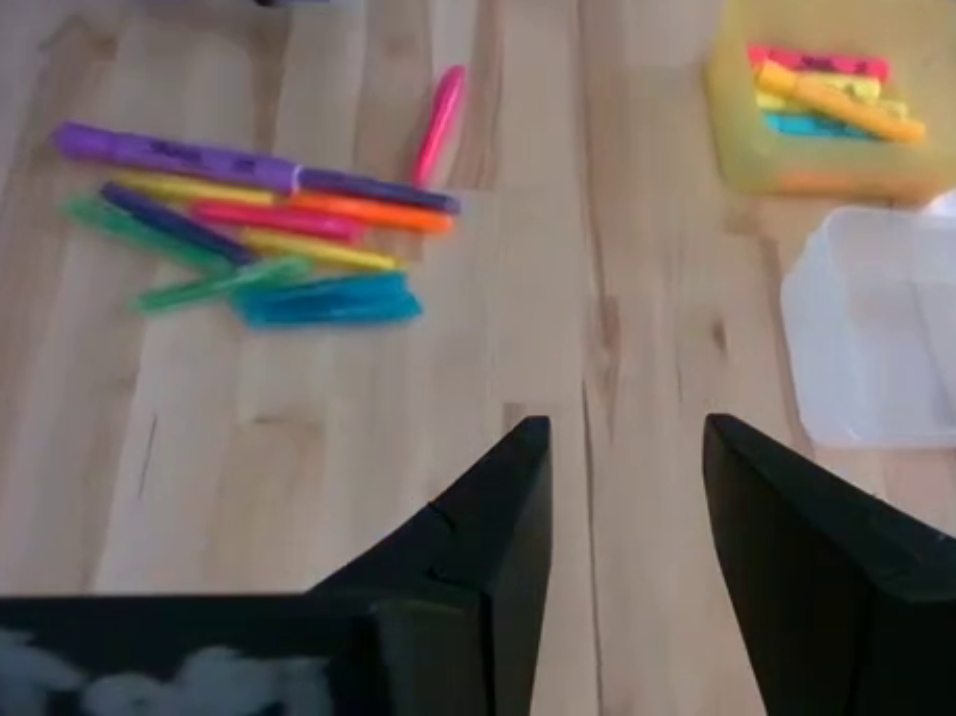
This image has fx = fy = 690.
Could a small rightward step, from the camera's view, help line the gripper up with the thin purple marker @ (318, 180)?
no

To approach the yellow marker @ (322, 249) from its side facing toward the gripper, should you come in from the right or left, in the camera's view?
right

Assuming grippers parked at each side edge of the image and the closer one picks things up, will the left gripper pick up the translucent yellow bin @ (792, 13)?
no

